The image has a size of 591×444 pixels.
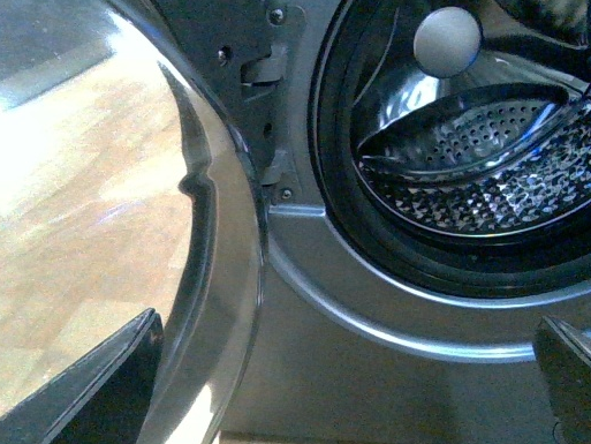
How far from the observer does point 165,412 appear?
261mm

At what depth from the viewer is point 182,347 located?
275 millimetres

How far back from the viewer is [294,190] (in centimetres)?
41.7

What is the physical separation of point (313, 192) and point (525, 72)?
582 mm

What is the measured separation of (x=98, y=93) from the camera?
185mm

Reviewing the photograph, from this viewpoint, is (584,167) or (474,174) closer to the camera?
(584,167)

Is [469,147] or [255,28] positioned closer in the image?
[255,28]

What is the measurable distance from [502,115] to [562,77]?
0.11 m

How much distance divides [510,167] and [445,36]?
0.801 feet

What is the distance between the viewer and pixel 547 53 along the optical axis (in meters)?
0.77

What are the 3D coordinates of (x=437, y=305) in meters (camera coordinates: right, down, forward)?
(0.150, 0.088, 0.483)

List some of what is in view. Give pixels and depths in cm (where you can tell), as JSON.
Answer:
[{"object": "machine", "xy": [338, 375]}, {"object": "drum", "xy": [508, 155], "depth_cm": 75.9}]

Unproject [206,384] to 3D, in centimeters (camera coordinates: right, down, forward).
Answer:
(-5.1, 9.4, 26.2)

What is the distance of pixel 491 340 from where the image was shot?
1.654 feet

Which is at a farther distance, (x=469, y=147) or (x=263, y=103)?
(x=469, y=147)

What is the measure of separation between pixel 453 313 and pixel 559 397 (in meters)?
0.42

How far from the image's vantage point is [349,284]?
47.3 cm

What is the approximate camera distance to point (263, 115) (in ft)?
1.12
